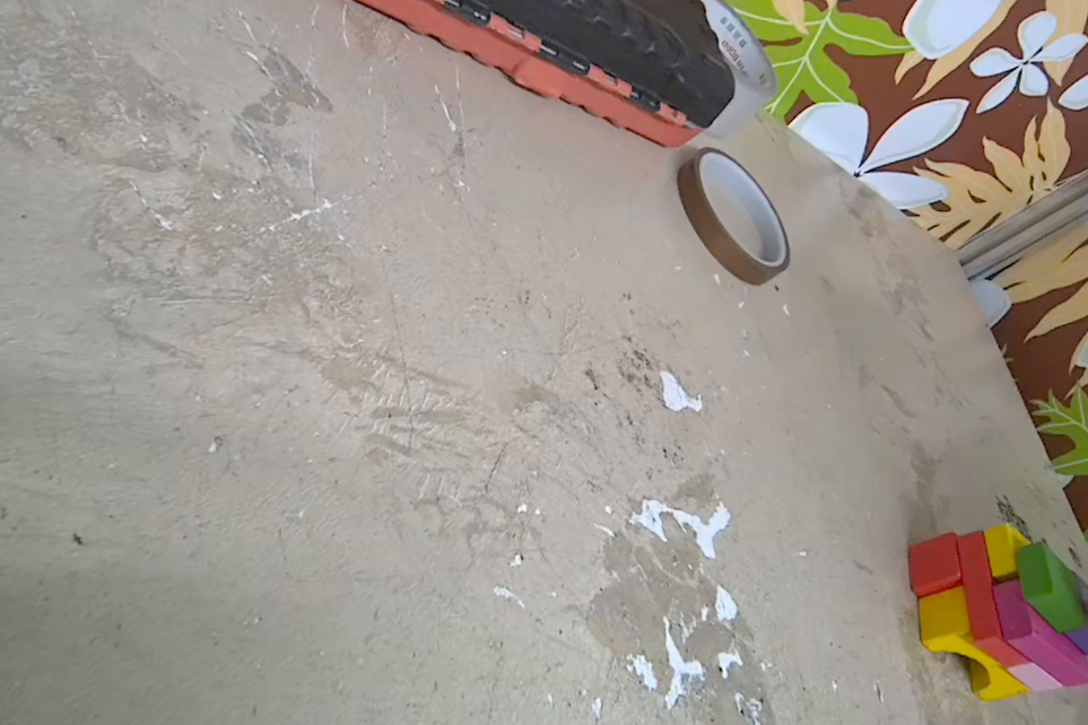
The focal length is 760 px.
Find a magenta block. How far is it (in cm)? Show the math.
Location: (1028, 632)
Edges: (994, 590), (1080, 686)
Size in the image = sqrt((1080 - 994)^2 + (686 - 590)^2) = 129 px
Physical size ≈ 6.5 cm
Depth = focal length * physical size / size in the image = 760 * 6.5 / 129 = 38.3 cm
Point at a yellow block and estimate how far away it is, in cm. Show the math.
Location: (946, 628)
Edges: (930, 596), (997, 699)
Size in the image = sqrt((997 - 930)^2 + (699 - 596)^2) = 123 px
Physical size ≈ 6.5 cm
Depth = focal length * physical size / size in the image = 760 * 6.5 / 123 = 40.2 cm
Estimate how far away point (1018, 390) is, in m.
0.766
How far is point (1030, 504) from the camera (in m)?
0.642
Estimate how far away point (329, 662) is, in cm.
21.6
